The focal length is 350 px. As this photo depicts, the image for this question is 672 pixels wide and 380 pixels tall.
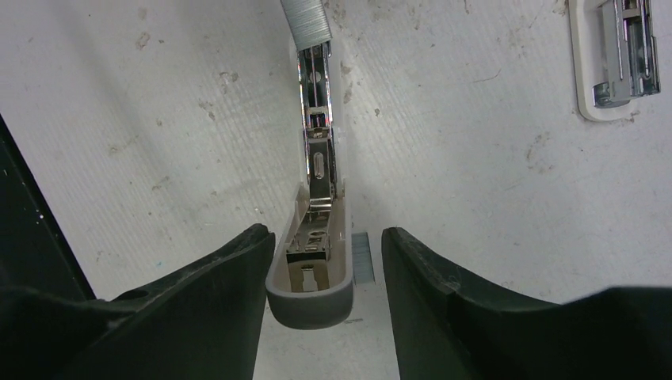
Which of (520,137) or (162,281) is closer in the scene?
(162,281)

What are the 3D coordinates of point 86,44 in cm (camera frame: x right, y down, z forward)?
(-15.7, -9.2, 21.7)

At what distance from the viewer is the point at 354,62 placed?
210 mm

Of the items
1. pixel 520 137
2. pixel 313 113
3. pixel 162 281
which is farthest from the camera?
pixel 520 137

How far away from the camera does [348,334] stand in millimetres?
226

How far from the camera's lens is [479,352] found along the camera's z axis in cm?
5.6

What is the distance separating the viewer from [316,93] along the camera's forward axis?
18.8cm

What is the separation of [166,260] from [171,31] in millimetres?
148

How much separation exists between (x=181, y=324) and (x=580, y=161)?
0.236 meters

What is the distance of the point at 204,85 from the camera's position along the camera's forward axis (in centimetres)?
21.6

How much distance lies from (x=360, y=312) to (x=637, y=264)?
0.177m

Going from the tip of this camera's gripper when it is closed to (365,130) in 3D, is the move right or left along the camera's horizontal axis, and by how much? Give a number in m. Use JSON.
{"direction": "right", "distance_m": 0.023}

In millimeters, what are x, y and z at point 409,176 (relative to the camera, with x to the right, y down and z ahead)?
(47, -8, 215)

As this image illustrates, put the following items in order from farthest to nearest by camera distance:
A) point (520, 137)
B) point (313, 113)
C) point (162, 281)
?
1. point (520, 137)
2. point (313, 113)
3. point (162, 281)

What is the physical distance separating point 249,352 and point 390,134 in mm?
148

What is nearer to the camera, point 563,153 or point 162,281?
point 162,281

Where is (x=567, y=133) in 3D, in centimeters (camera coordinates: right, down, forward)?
(14.3, -3.4, 20.8)

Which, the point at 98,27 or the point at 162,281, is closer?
the point at 162,281

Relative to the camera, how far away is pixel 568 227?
213mm

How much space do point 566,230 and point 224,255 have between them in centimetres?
20.9

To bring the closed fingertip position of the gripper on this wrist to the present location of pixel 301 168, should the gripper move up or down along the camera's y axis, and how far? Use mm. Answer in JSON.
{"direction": "up", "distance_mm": 32}

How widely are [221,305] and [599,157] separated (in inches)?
9.14

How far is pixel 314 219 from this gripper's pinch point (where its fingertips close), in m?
0.007

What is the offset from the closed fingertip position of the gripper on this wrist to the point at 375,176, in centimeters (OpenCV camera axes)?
(2.9, -2.7, 6.6)

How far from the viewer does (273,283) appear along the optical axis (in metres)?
0.109

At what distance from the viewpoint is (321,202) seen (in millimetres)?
171

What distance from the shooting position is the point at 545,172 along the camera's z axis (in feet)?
0.690
